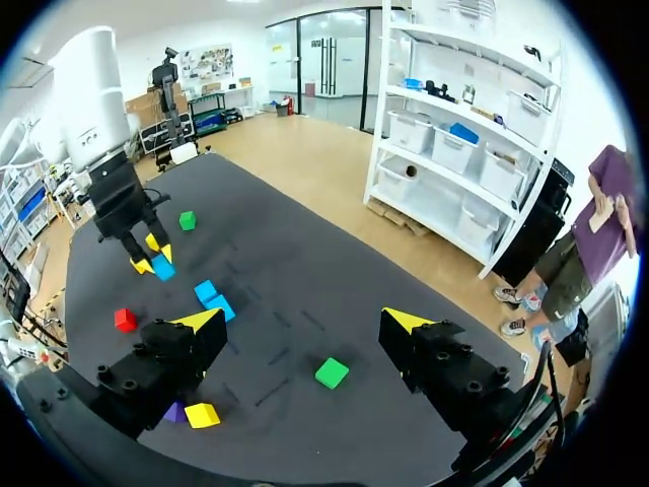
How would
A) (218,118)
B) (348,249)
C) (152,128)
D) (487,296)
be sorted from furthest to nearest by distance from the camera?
(218,118) → (152,128) → (487,296) → (348,249)

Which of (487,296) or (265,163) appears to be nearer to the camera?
(487,296)

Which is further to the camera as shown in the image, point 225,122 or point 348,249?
point 225,122

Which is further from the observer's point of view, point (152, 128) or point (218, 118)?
point (218, 118)

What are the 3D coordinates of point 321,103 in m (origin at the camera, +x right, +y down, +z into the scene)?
(0.191, -2.307, 3.223)

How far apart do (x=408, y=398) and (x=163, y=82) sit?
2435mm

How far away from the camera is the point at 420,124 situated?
1033mm

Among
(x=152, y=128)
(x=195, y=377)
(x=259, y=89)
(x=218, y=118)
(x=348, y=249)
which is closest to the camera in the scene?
(x=195, y=377)

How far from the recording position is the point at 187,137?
91.35 inches

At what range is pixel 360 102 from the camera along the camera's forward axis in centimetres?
278.7

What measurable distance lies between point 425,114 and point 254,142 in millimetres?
2148

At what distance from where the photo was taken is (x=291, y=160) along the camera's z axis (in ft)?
7.225

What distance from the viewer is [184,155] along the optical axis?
1.874m

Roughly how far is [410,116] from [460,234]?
0.850 metres

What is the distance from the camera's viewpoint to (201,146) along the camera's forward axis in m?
2.599

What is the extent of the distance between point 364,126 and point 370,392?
11.362 feet

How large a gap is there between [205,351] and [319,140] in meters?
2.888

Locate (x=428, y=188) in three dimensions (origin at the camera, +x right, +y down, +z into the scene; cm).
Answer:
(97.9, -40.3, 156.8)

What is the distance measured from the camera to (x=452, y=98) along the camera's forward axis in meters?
0.942

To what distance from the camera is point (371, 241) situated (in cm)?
139.6

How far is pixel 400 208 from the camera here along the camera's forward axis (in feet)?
4.698

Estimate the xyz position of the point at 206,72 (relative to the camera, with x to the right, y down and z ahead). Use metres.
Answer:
(-1.678, -2.634, 2.375)

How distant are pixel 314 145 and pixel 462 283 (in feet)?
7.306
